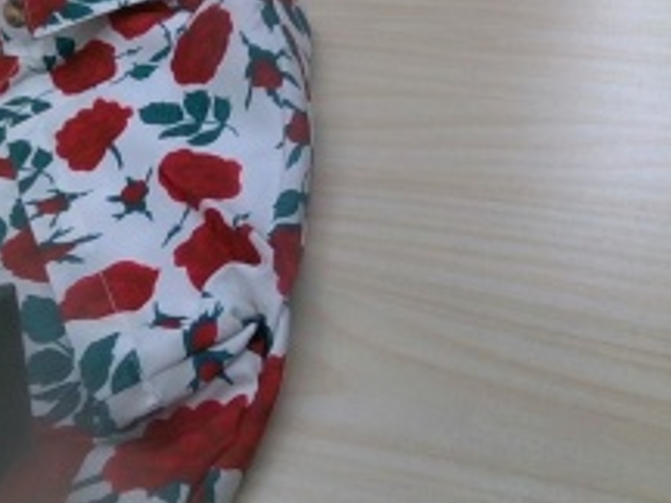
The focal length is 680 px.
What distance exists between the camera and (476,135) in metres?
0.254

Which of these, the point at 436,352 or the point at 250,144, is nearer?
the point at 436,352

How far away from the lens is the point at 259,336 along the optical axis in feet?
0.606

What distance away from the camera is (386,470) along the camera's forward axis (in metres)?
0.166

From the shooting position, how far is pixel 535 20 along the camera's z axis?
1.011 ft

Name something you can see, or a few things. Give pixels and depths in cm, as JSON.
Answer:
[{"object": "shirt", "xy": [20, 172], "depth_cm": 24.5}]

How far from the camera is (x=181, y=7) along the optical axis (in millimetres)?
309

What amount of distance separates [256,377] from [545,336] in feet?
0.265

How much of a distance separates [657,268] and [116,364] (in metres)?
0.157

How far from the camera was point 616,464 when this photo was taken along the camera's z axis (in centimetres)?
16.6

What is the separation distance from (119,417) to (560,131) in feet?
0.600

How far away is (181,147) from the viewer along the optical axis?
0.234 m

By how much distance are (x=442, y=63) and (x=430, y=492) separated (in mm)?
186

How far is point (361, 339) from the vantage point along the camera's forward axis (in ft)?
0.635

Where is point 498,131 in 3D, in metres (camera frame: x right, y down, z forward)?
(0.060, -0.044, 0.255)

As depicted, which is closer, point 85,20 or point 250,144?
point 250,144

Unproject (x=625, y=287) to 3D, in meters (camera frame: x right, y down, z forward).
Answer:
(0.084, 0.011, 0.203)
